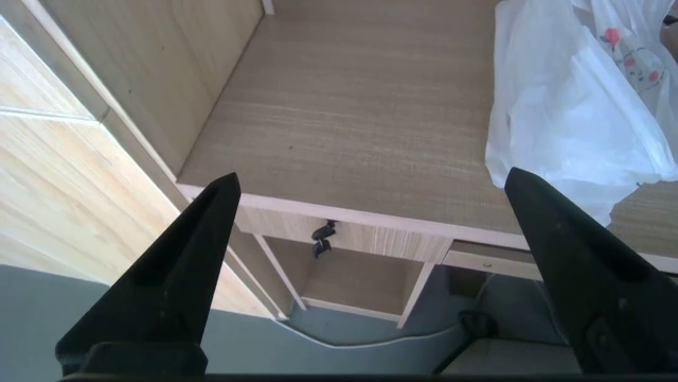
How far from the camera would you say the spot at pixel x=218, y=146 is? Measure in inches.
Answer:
16.1 in
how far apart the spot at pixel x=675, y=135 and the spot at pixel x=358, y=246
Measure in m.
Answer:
0.357 m
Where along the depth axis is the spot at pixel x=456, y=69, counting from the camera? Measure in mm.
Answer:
465 mm
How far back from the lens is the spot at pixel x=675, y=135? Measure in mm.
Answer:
337 mm
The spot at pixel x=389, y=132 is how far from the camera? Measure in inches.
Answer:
16.2 in
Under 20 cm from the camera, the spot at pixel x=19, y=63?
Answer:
no
